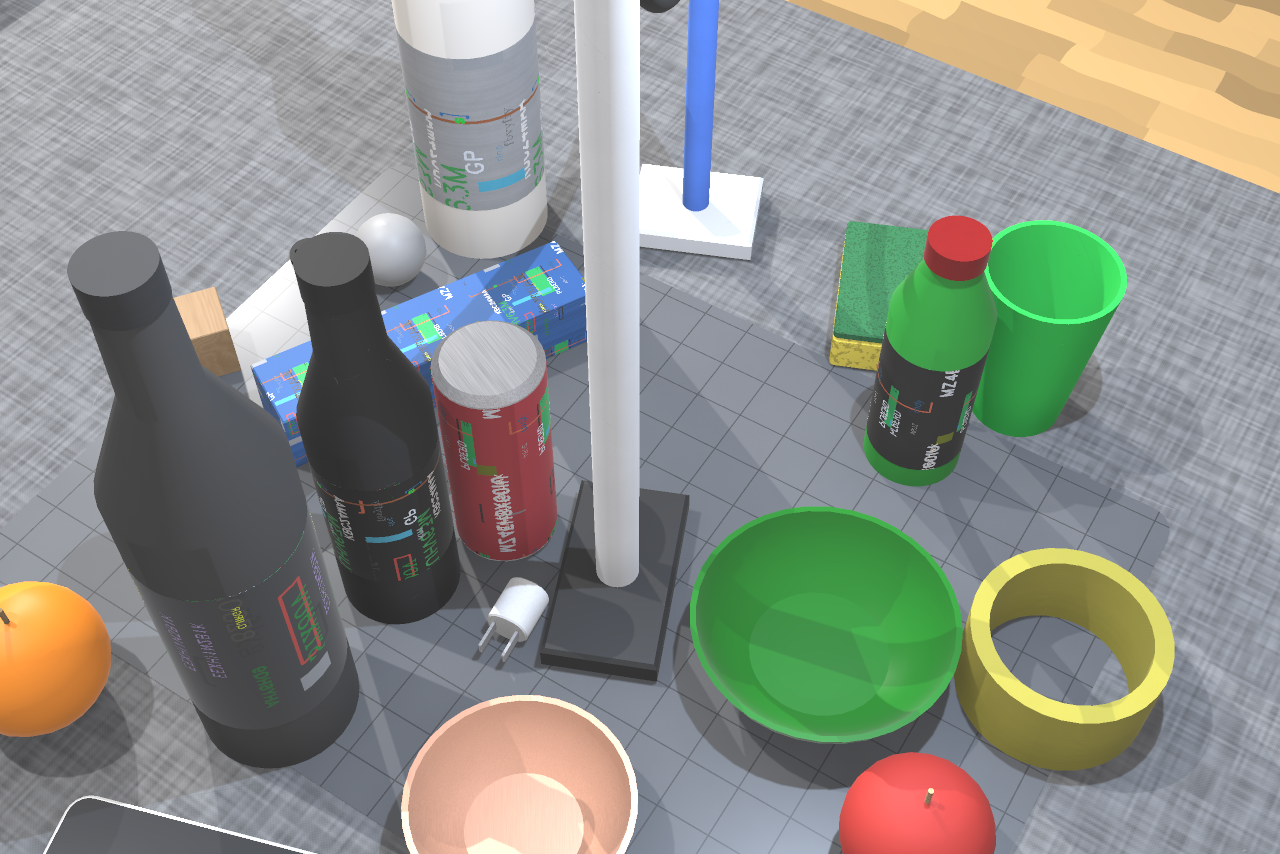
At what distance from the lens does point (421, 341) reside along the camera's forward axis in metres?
0.831

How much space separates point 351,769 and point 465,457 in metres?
0.156

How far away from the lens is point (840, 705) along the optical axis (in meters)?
0.737

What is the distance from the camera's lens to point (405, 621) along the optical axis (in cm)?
76.7

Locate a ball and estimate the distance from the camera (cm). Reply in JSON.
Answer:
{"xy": [393, 248], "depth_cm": 87.9}

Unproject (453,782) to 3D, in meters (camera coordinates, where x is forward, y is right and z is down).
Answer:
(0.703, -0.086, 0.163)

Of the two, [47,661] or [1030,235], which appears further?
[1030,235]

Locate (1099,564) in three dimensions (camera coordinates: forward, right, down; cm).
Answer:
(73.4, 22.0, 6.6)

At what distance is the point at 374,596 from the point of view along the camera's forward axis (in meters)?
0.750

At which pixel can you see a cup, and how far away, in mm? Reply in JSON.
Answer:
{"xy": [1035, 344], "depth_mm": 771}

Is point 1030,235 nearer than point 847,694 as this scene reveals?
No

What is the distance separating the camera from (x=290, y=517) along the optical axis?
605mm

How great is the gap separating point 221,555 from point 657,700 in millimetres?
247

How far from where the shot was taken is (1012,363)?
791 mm

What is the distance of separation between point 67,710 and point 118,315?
0.274 m

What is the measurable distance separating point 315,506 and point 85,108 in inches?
14.73

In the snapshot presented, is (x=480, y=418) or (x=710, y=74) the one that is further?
(x=710, y=74)

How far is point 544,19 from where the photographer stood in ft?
3.506

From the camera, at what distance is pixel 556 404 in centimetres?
85.6
